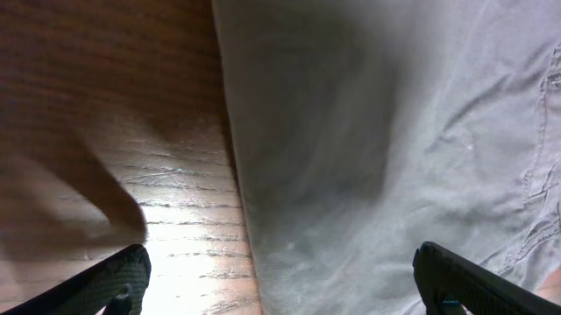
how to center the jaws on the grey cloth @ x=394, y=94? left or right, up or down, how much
About 4.8 cm right and 4.4 cm up.
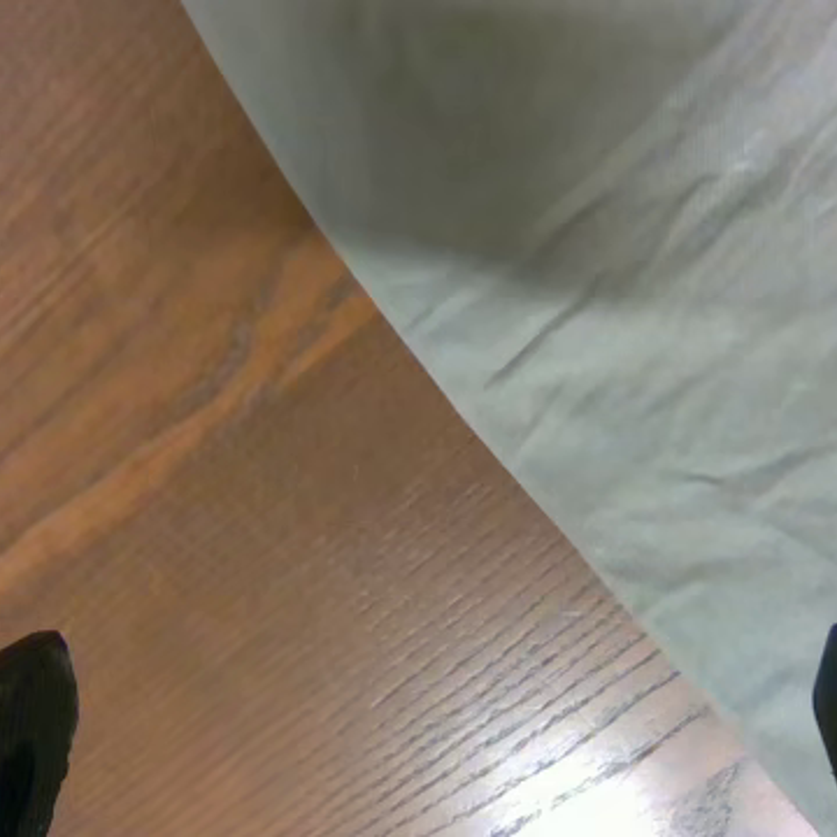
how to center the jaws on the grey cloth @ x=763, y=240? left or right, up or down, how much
About 8.9 cm right and 2.9 cm up.
